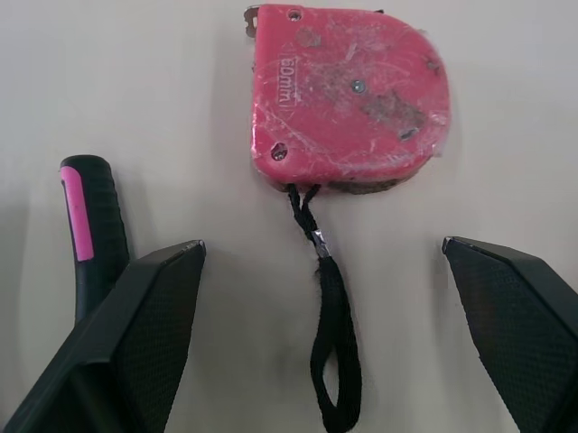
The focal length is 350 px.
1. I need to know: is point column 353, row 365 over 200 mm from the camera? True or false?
false
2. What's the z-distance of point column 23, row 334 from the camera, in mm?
94 mm
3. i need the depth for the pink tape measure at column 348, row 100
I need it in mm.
101 mm
